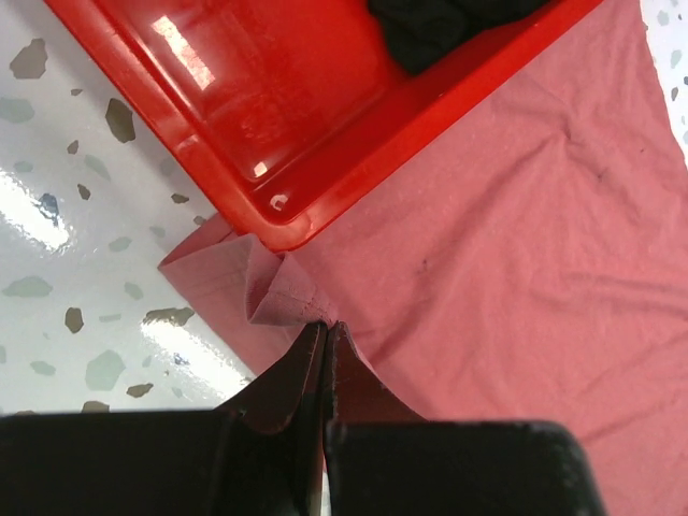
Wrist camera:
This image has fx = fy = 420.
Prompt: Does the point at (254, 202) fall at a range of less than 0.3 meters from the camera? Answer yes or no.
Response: yes

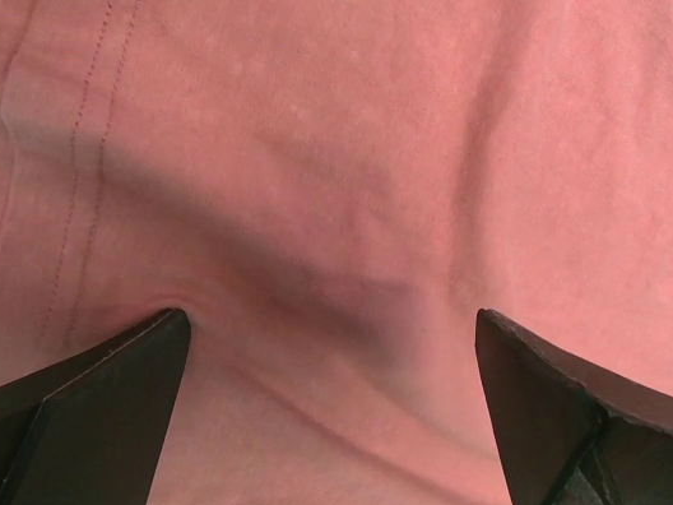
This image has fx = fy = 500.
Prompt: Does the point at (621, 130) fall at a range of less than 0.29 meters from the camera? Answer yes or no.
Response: yes

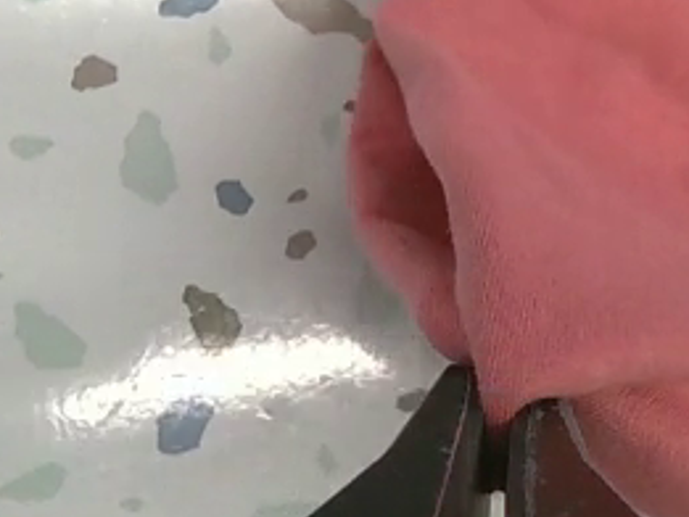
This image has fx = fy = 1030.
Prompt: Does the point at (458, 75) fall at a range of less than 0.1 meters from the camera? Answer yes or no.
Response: no

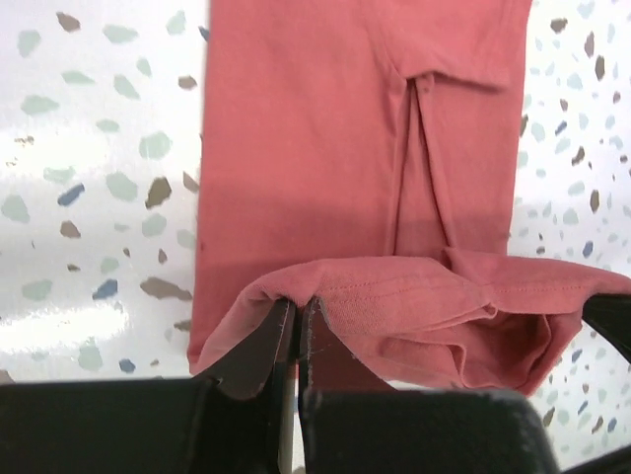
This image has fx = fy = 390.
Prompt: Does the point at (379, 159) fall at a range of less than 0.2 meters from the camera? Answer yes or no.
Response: no

